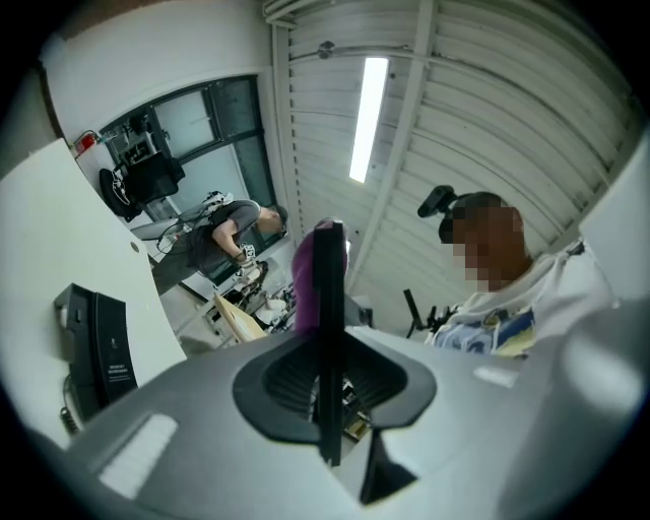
Depth of the point at [341, 188] from the viewer?
A) 3.93 metres
B) 2.17 metres
B) 2.17 metres
Looking at this photo, would you say the point at [190, 245] is nearer to the camera than the point at [427, 144]?
A) No
B) Yes
B) Yes
Who's farther from the camera here, the point at [190, 330] or the point at [389, 272]?
A) the point at [389, 272]
B) the point at [190, 330]
A) the point at [389, 272]
